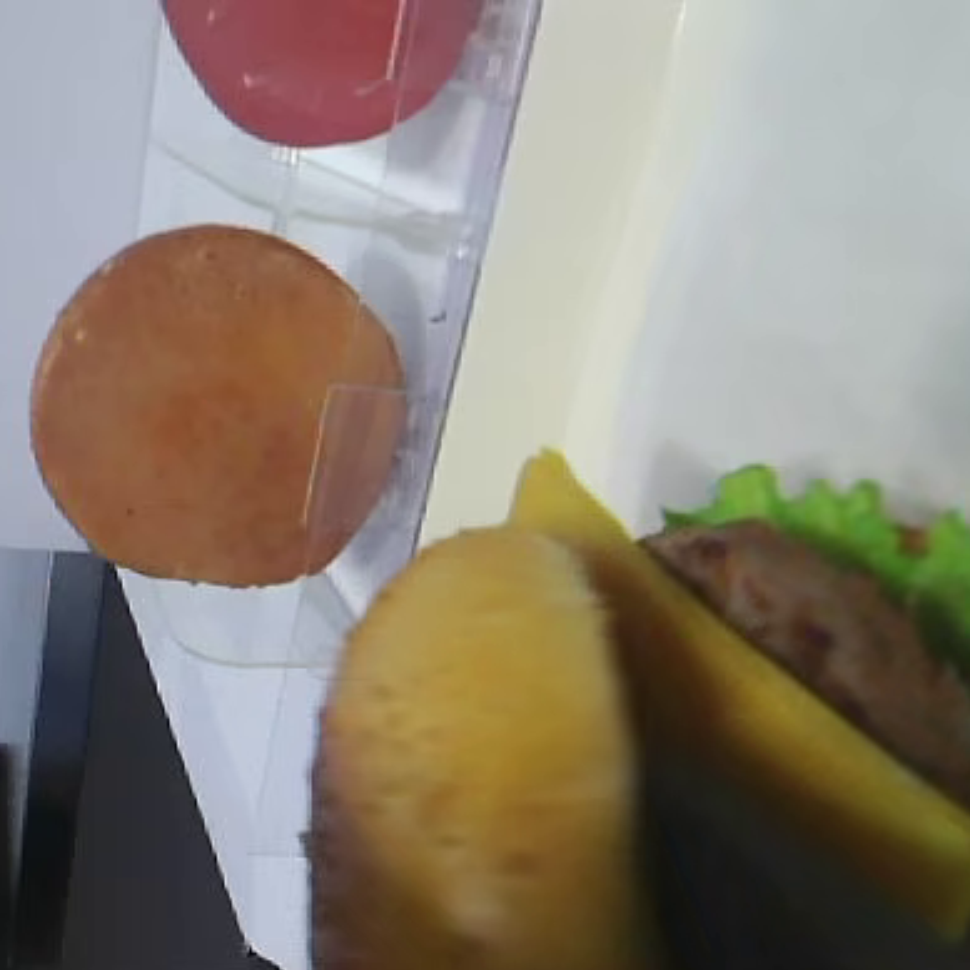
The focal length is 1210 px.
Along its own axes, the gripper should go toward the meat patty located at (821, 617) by 5.3 cm right and 1.5 cm up.
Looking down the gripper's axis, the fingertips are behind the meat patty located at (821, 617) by 1.4 cm.
